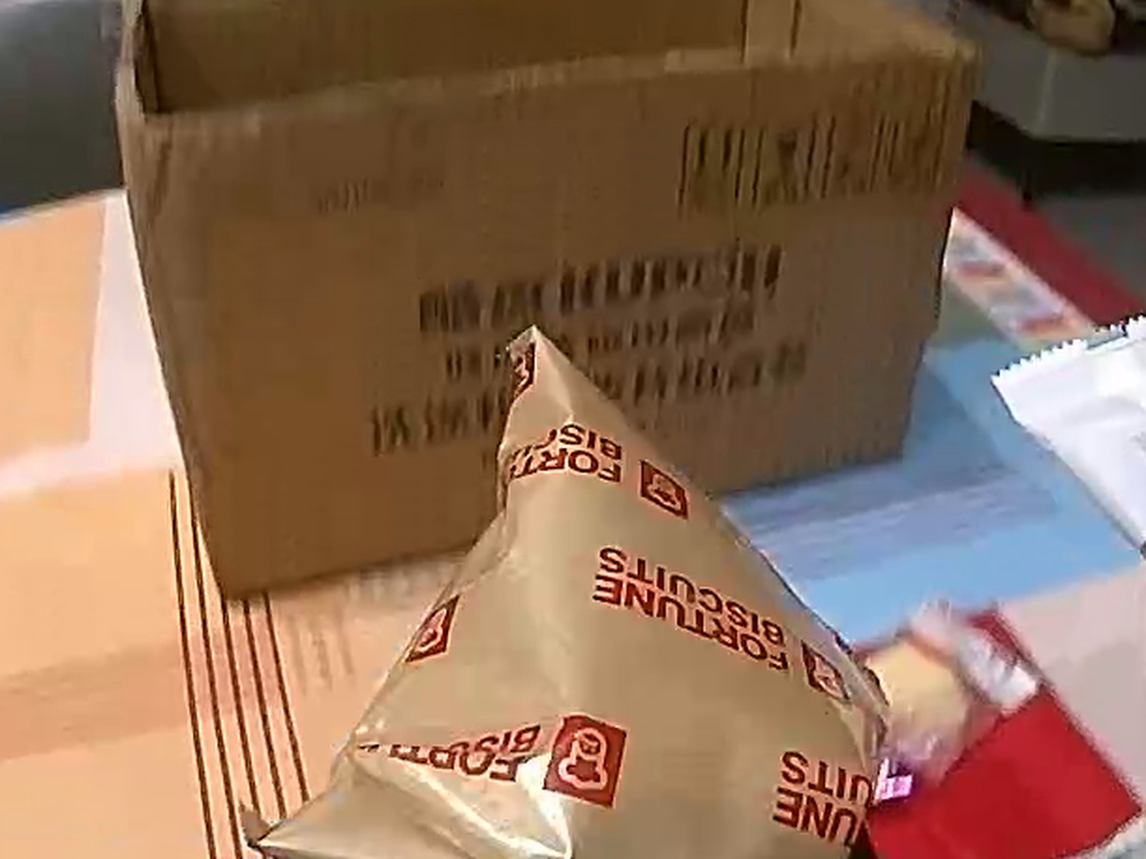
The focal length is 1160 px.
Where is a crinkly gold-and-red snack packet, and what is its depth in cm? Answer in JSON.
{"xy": [604, 786], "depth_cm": 9.0}
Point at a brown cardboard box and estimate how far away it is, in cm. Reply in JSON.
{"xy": [687, 160], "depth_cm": 28.8}
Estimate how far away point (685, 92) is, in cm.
27.4
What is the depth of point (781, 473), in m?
0.379
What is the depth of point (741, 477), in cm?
37.4
